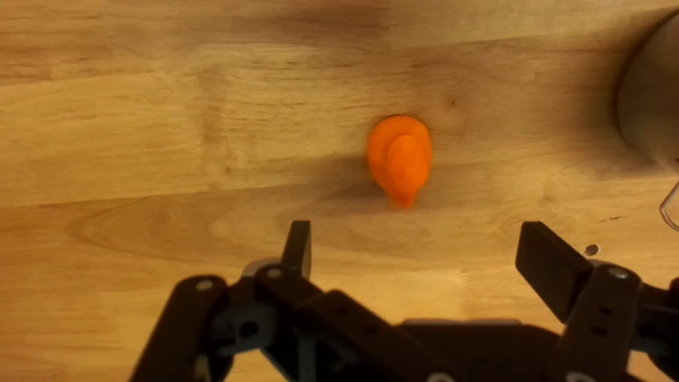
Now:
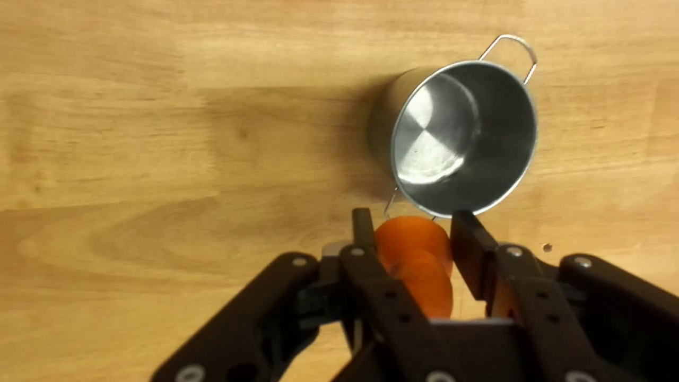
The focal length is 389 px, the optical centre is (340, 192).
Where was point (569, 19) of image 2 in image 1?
out of view
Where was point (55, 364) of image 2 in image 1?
hidden
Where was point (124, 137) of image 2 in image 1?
[317, 111]
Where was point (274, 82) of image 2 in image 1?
[499, 32]
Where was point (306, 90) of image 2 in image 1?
[539, 40]
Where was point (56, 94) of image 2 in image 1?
[247, 66]
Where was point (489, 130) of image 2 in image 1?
out of view
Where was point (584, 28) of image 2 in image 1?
out of view
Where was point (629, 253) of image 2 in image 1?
out of view
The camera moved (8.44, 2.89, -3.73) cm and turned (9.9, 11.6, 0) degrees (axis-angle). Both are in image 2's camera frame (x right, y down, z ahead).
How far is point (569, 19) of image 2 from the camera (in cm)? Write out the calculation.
In image 1: out of view, so can't triangulate
Estimated depth ≈ 29.3 cm
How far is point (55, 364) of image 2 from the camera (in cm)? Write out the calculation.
In image 1: hidden, so can't triangulate
Estimated depth ≈ 29.8 cm
